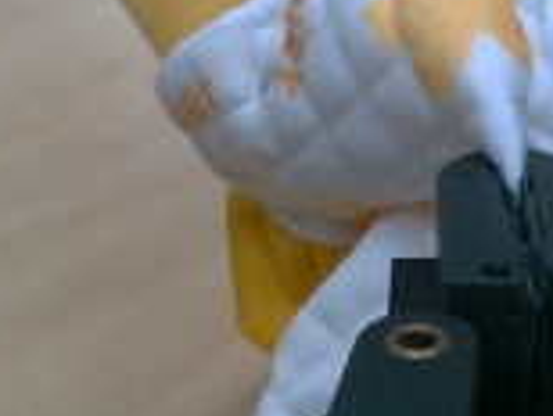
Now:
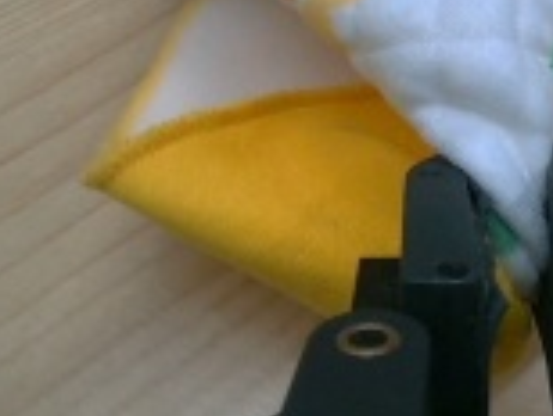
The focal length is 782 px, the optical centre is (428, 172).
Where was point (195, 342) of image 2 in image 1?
out of view
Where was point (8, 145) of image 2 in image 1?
out of view
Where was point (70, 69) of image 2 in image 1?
out of view
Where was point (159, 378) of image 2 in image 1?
out of view
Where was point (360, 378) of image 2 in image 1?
on the gripper
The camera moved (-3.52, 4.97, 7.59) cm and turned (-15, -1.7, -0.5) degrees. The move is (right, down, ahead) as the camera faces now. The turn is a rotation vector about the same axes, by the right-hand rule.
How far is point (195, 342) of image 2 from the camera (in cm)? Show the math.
In image 1: out of view, so can't triangulate
Depth by eye ~ 13.5 cm
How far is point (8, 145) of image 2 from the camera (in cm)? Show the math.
In image 1: out of view, so can't triangulate
Depth by eye ~ 15.1 cm
